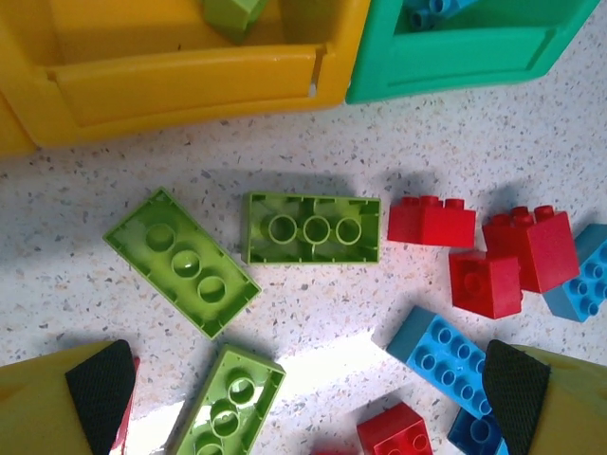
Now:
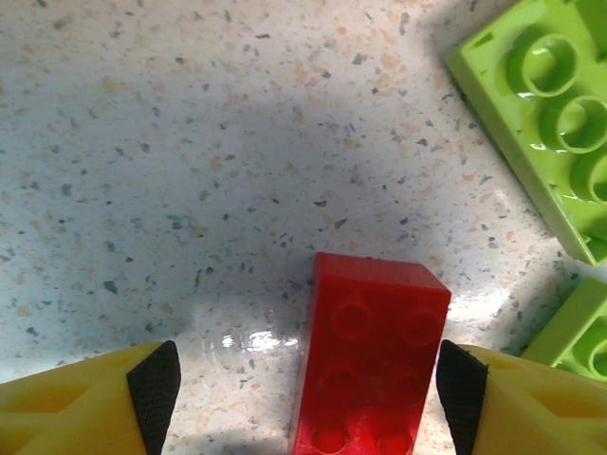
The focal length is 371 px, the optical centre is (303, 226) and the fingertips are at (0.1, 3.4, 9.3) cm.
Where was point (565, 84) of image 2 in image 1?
[172, 246]
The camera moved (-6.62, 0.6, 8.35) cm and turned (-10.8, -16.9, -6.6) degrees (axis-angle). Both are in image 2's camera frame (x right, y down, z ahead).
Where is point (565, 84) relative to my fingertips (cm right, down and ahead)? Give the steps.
Match in image 1: (172, 246)
Lens distortion: small
With the camera's turn undone = (172, 246) rotated by (10.8, 16.9, 6.6) degrees = (288, 168)
Disparity in x = 288 − 565 = -277 px
Pixels from centre = 288 − 303 = -15 px
Depth = (focal length × move right − pixels from centre × move ahead) / disparity = (371 × (-6.62) − (-15) × 8.35) / (-277) = (-2456.02 − (-125.25)) / (-277) = -2330.77 / (-277) = 8.4 cm
Right of the camera = (x − centre x) × depth / focal length = (565 − 303) × 8.4 / 371 = 5.9 cm
Down from the camera = (y − centre y) × depth / focal length = (84 − 226) × 8.4 / 371 = -3.2 cm
From the fingertips = (right, down, depth) − fingertips = (5.9, -3.2, 8.4) − (0.1, 3.4, 9.3) = (5.8, -6.6, -0.9) cm
Would the fingertips close on that exact spot? no
